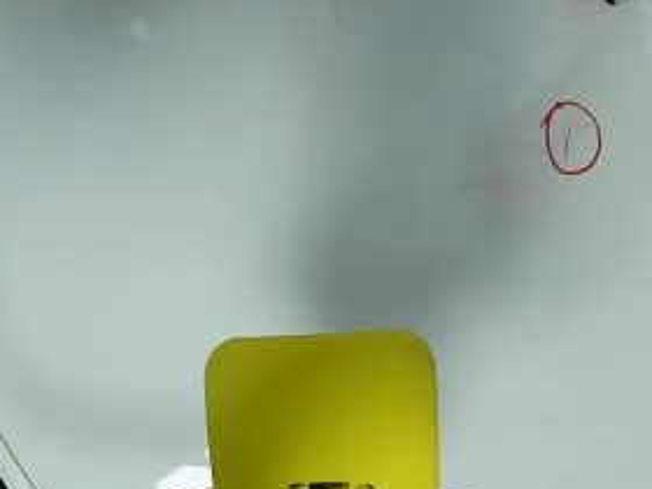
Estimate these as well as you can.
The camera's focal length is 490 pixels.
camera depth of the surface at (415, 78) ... 9.0 in
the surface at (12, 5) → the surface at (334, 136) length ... 8.7 in
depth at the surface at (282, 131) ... 8.8 in
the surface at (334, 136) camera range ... 8.8 in
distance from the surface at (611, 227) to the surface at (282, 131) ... 6.7 in
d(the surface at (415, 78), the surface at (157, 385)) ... 7.5 in
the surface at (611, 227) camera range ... 8.7 in
